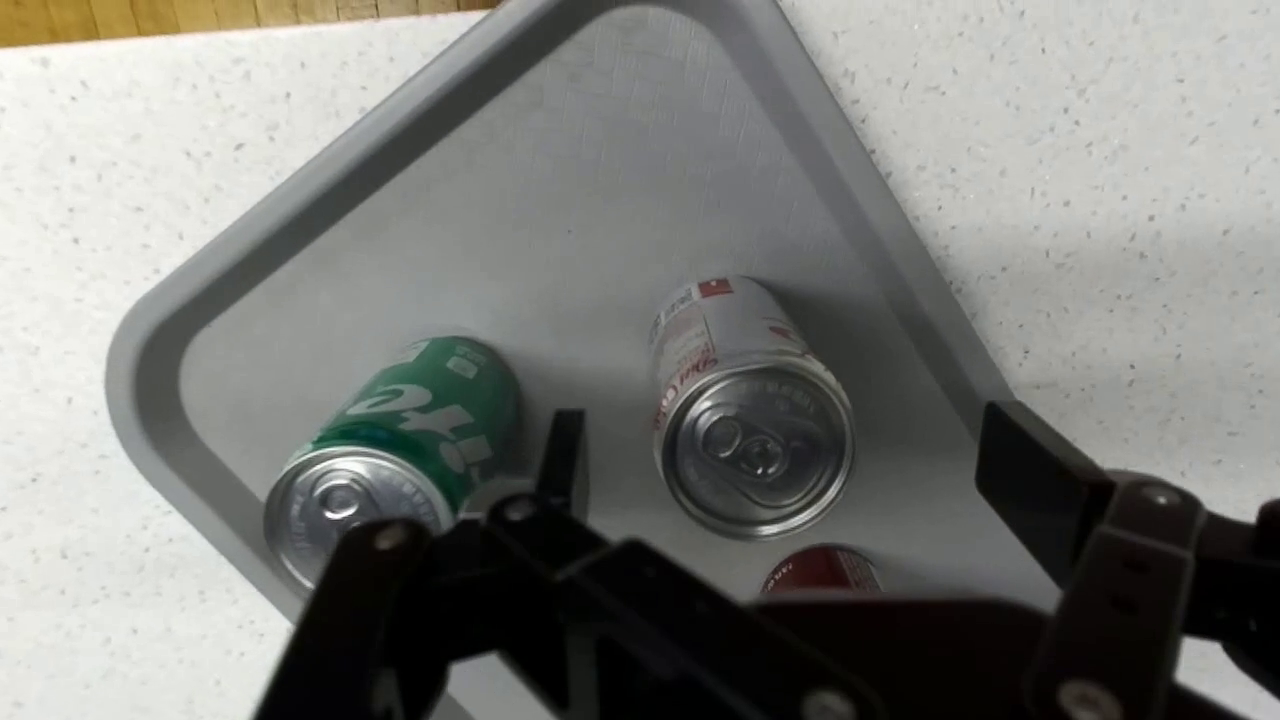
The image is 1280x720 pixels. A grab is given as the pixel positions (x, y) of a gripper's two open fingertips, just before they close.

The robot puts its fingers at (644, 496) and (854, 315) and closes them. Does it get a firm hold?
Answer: Yes

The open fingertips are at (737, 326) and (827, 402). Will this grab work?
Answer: No

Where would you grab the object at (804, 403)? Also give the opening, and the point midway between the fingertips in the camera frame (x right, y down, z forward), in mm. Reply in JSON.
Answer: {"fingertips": [[626, 448], [862, 363]], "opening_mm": 77, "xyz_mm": [30, 17, 225]}

